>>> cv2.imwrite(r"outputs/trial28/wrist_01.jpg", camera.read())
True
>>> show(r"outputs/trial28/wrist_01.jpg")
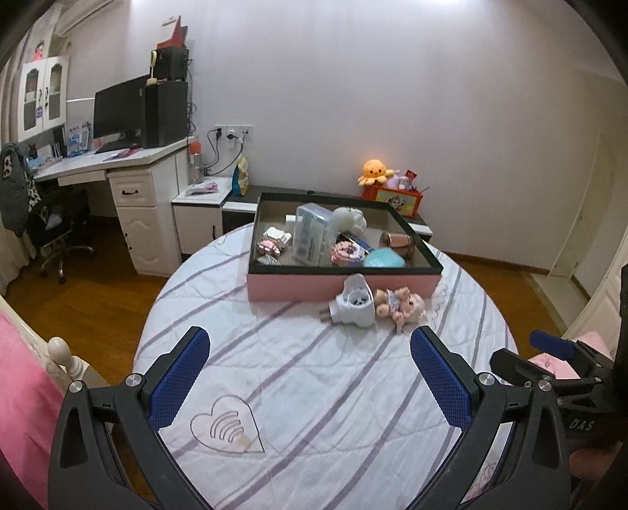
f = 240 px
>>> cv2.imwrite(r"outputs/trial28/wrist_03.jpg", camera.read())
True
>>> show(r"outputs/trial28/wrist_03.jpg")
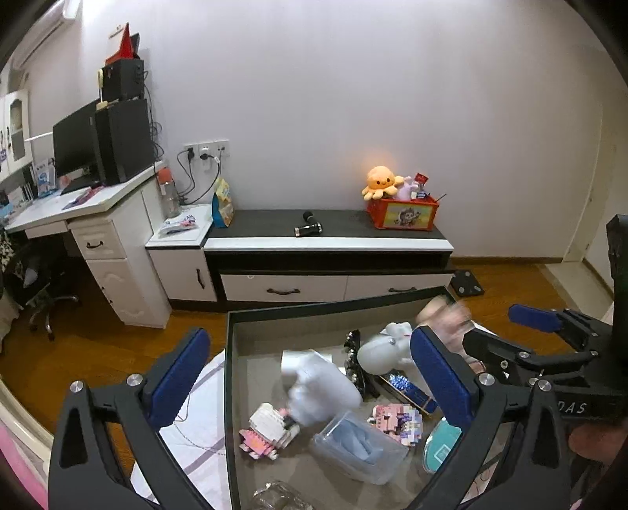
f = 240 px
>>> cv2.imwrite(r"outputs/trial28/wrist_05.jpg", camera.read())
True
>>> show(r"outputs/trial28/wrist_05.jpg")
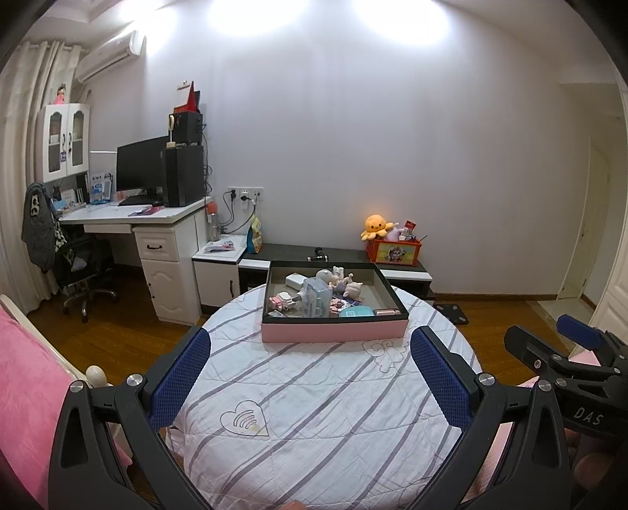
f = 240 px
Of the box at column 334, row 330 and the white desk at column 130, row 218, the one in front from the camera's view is the box.
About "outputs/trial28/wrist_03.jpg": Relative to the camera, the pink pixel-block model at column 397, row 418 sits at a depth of 0.18 meters.
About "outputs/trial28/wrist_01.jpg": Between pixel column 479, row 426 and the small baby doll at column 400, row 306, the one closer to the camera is pixel column 479, row 426.
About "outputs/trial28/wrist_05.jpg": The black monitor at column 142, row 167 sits 1.34 meters from the camera.
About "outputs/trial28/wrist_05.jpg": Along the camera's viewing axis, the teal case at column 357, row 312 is 0.47 meters out.
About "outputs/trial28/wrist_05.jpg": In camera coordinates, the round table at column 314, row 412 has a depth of 0.30 meters.
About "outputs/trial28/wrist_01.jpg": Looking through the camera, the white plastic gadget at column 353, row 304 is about 0.29 meters away.
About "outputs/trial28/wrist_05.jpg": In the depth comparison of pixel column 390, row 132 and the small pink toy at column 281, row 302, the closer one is the small pink toy at column 281, row 302.
